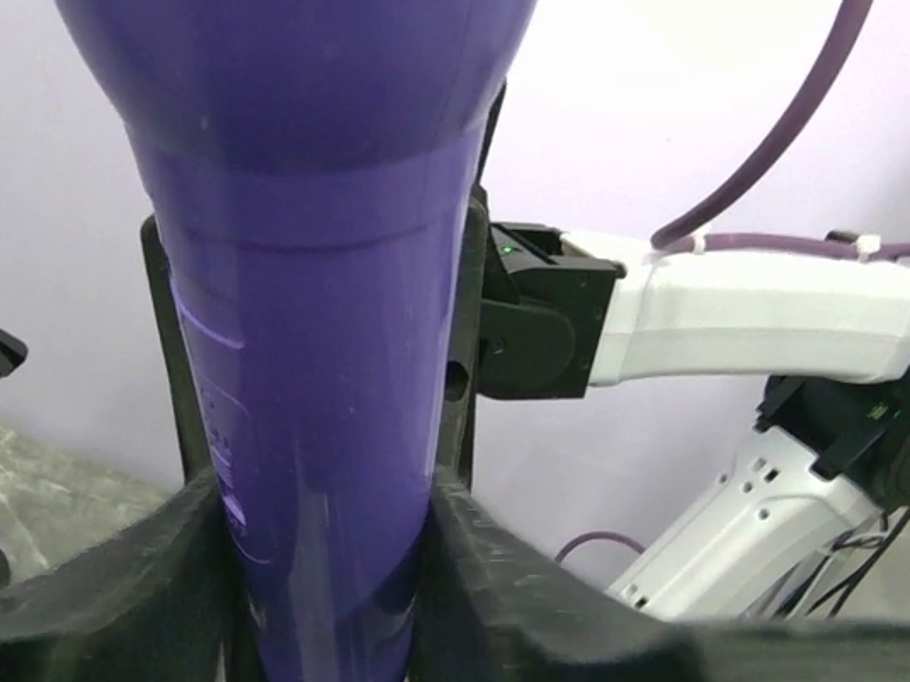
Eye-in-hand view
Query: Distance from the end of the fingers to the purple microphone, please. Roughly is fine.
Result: 10 centimetres
